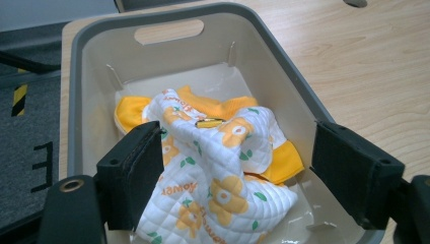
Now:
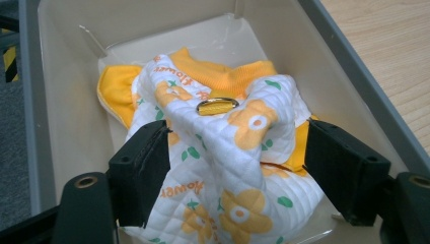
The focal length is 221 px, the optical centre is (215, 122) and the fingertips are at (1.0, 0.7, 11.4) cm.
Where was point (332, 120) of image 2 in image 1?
[303, 145]
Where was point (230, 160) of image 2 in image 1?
[218, 155]
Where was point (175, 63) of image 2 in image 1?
[180, 95]
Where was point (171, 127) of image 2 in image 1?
[173, 143]
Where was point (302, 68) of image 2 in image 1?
[279, 104]
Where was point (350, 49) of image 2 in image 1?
[309, 89]
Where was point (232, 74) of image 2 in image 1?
[224, 105]
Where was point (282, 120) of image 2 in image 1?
[258, 133]
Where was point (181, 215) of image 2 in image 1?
[176, 212]
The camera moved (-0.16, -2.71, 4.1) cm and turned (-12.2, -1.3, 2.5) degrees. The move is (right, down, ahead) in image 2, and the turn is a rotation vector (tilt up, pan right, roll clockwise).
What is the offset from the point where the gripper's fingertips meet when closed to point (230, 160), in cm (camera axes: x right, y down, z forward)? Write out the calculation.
Match in image 1: (218, 155)
Lens distortion: small
With the camera's turn undone = (218, 155) rotated by (12.2, 1.3, -2.5) degrees = (223, 107)
Parallax in y = 107 - 160 = -53 px
Pixels from centre = 107 - 122 = -15 px
Depth = (focal length × move down - pixels from centre × move ahead) / parallax = (221 × (-2.71) - (-15) × 4.1) / (-53) = (-598.91 - (-61.5)) / (-53) = -537.41 / (-53) = 10.1 cm
Right of the camera = (x - centre x) × depth / focal length = (230 - 215) × 10.1 / 221 = 0.7 cm
Down from the camera = (y - centre y) × depth / focal length = (160 - 122) × 10.1 / 221 = 1.7 cm
Offset = (right, down, depth) - fingertips = (0.7, 1.7, 10.1) - (1.0, 0.7, 11.4) = (-0.3, 1.0, -1.3) cm
Would closing now pinch that exact spot? yes
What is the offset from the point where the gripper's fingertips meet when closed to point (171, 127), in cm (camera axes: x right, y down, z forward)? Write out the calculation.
Match in image 1: (173, 143)
Lens distortion: small
With the camera's turn undone = (173, 143) rotated by (12.2, 1.3, -2.5) degrees = (178, 97)
Parallax in y = 97 - 127 = -30 px
Pixels from centre = 97 - 122 = -25 px
Depth = (focal length × move down - pixels from centre × move ahead) / parallax = (221 × (-2.71) - (-25) × 4.1) / (-30) = (-598.91 - (-102.5)) / (-30) = -496.41 / (-30) = 16.5 cm
Right of the camera = (x - centre x) × depth / focal length = (171 - 215) × 16.5 / 221 = -3.3 cm
Down from the camera = (y - centre y) × depth / focal length = (127 - 122) × 16.5 / 221 = 0.4 cm
Offset = (right, down, depth) - fingertips = (-3.3, 0.4, 16.5) - (1.0, 0.7, 11.4) = (-4.3, -0.3, 5.1) cm
Would closing now pinch that exact spot? no
